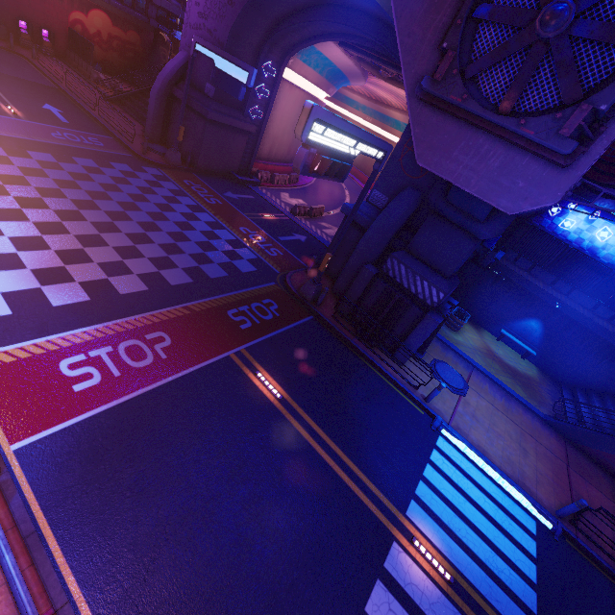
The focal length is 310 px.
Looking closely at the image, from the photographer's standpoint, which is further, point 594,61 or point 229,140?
point 229,140

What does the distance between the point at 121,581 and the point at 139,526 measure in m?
0.82

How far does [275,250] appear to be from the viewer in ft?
58.6

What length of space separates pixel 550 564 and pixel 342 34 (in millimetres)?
27299

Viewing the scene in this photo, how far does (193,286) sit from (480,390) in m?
14.2

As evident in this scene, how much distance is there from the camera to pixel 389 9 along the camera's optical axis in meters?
13.5

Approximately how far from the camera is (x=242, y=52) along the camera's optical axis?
65.2 feet

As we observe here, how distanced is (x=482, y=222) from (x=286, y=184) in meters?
22.4

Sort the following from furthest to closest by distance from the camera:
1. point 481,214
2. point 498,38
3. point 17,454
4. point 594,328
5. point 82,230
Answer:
point 594,328 > point 82,230 > point 481,214 > point 498,38 > point 17,454

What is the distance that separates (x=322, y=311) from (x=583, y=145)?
10097mm

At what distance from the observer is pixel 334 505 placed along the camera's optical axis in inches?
307

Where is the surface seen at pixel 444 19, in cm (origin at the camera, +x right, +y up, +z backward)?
(375, 789, -843)

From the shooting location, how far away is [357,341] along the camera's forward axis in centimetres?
1378

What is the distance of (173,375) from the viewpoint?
8711 mm

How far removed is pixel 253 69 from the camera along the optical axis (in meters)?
15.7

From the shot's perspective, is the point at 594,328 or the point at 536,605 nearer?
the point at 536,605

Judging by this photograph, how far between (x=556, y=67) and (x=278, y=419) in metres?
11.0

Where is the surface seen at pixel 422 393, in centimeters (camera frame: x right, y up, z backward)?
(479, -359, -1283)

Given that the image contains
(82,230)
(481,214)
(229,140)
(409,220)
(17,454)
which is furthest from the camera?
(229,140)

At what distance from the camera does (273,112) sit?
1001 inches

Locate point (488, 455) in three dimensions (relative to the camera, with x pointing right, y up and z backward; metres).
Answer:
(6.81, -5.58, -11.55)

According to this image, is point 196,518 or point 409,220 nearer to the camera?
point 196,518

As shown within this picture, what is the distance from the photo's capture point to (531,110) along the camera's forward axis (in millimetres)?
7484
